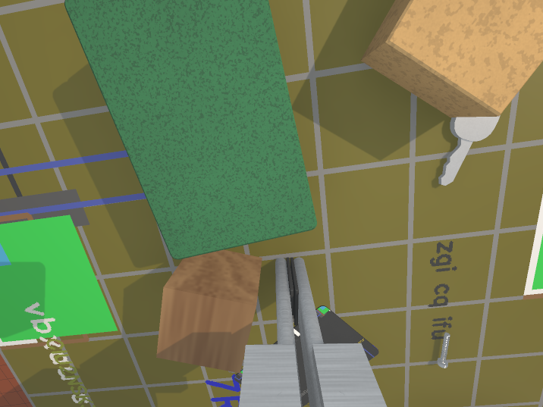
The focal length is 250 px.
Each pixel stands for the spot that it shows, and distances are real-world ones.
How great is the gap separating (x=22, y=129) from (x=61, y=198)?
0.037 metres

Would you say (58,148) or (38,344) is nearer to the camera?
(58,148)

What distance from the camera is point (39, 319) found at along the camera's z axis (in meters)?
0.165

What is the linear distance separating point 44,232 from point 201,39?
0.142 metres

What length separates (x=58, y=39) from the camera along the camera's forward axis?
115 millimetres

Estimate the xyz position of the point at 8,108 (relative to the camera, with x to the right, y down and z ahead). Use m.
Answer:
(-0.128, -0.047, 0.125)

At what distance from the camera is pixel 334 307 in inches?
6.10

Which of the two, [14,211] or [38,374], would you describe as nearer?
[14,211]

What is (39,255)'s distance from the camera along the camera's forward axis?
0.150 metres

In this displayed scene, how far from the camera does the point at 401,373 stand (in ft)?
0.557

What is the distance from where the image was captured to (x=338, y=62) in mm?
114

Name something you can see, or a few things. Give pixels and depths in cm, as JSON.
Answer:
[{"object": "sponge", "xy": [201, 116], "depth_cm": 8.9}, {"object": "cube", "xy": [209, 310], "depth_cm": 10.9}, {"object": "bolt", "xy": [442, 359], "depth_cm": 16.0}, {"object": "key", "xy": [466, 139], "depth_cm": 12.0}]

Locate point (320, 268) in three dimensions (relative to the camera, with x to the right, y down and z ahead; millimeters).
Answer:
(29, 38, 147)

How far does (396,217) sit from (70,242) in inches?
7.23

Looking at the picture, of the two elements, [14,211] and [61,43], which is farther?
[14,211]

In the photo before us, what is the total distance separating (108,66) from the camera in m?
0.085

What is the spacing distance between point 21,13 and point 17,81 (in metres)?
0.029

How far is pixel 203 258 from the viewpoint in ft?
0.434
